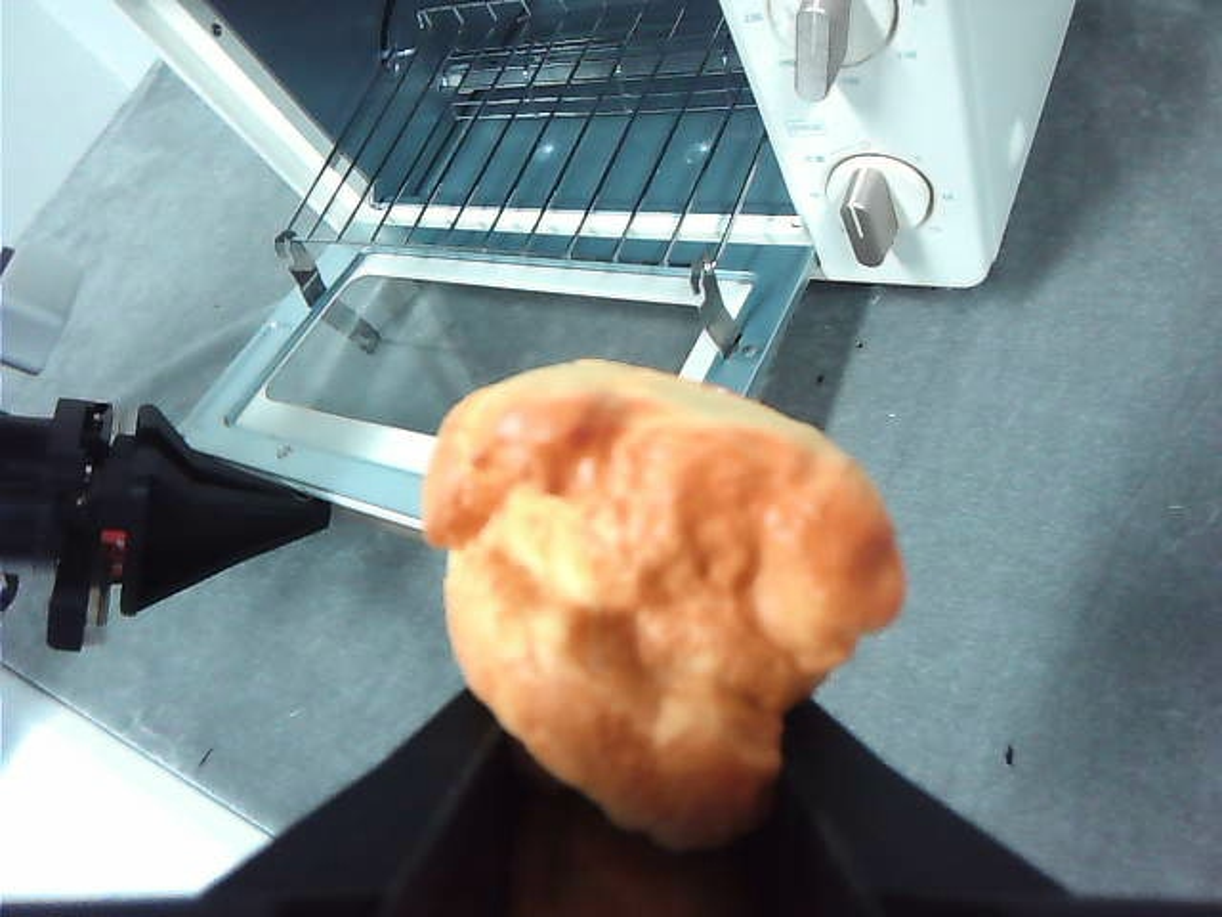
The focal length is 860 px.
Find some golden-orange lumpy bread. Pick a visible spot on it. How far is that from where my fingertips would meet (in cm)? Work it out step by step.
Where the fingertips would meet: at (633, 662), depth ≈ 12.3 cm
Golden-orange lumpy bread: at (673, 554), depth ≈ 8.1 cm
Forward = object depth − fingertip depth = 8.1 − 12.3 = -4.2 cm
Right of the fingertips ≈ 0.3 cm
Down from the fingertips ≈ -2.0 cm
Total distance = √(forward² + right² + down²) = √((-4.2)² + 0.3² + (-2.0)²) = 4.7 cm
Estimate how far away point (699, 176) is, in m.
0.428
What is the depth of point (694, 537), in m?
0.082
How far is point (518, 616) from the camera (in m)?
0.082
